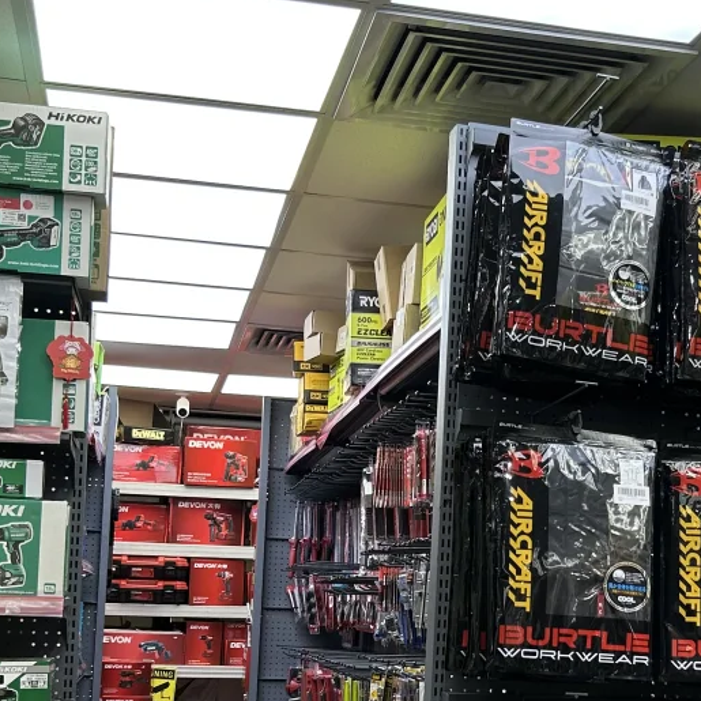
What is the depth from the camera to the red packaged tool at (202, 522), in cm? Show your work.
Edges: (170, 520), (243, 522)
Actual size parallel to the image plane: about 37.2 cm
Apparent size = sqrt((243 - 170)^2 + (522 - 520)^2) = 73 px
Focal length: about 1470 px
Distance from the camera = focal length * actual size / apparent size = 1470 * 37.2 / 73 = 749.1 cm
